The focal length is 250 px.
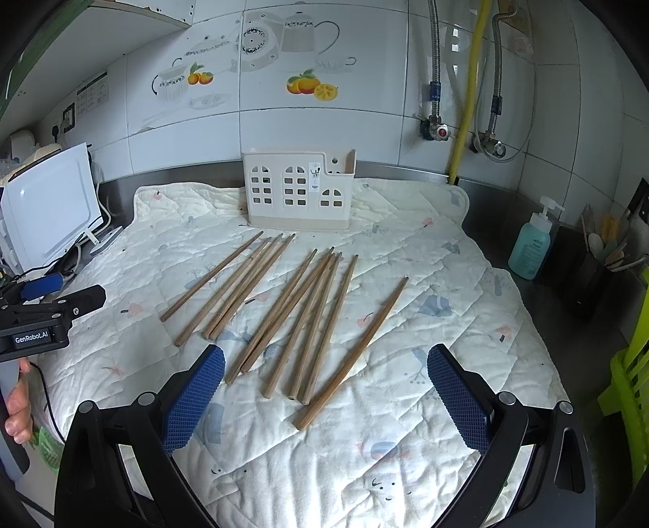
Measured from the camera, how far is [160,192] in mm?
477

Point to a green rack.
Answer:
(633, 378)

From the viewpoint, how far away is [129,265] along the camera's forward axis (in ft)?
1.114

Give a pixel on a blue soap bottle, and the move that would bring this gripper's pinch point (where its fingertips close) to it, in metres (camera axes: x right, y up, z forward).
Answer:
[531, 248], offset (0.378, 0.087, 0.207)

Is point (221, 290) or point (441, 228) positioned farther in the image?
point (441, 228)

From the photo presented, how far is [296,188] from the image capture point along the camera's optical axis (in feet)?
1.314

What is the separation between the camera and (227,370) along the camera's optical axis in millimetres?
211

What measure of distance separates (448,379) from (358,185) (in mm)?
441

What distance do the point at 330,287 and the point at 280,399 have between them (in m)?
0.157

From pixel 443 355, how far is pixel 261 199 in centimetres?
40.6

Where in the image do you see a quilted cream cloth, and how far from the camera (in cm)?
(406, 406), 18.6 cm

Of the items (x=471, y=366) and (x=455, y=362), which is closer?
(x=455, y=362)

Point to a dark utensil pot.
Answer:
[592, 264]

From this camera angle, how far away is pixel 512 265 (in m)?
0.385

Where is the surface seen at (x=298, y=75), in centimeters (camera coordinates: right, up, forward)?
(-4.9, 38.8, 36.7)

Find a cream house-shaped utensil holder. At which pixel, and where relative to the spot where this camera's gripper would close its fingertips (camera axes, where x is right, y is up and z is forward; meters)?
(298, 189), offset (-0.043, 0.182, 0.272)

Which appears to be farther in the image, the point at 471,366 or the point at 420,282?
the point at 420,282

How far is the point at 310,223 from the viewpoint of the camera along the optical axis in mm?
438

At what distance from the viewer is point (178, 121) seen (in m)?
0.415

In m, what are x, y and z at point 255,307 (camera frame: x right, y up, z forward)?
(-0.079, -0.036, 0.280)

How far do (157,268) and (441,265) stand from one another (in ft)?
1.481

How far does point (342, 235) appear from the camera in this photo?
434 millimetres
